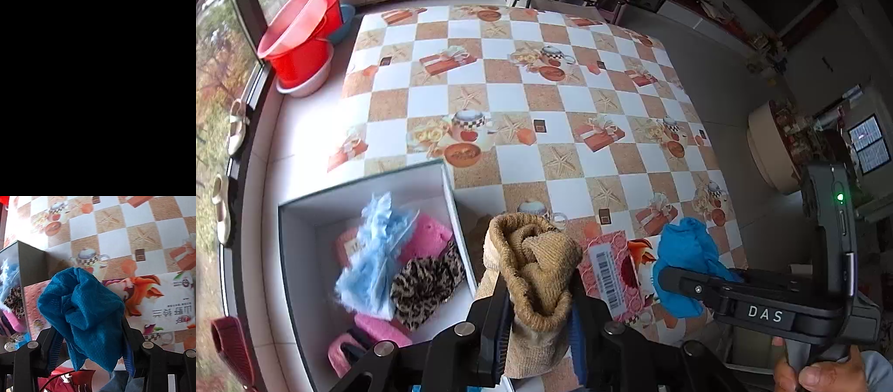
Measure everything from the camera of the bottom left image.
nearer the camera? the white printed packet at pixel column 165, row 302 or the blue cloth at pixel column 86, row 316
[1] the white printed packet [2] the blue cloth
2
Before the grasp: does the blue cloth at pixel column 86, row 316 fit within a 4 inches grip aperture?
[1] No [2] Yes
2
